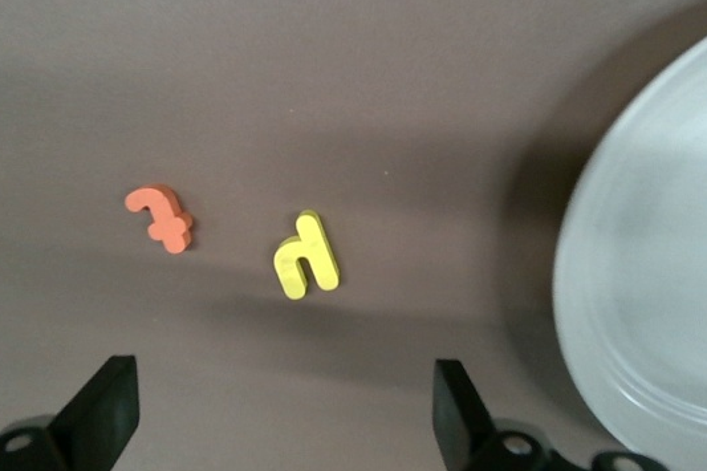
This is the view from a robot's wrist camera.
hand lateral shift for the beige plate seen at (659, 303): Right: 5.7 inches
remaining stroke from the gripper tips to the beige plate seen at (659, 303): 1.5 inches
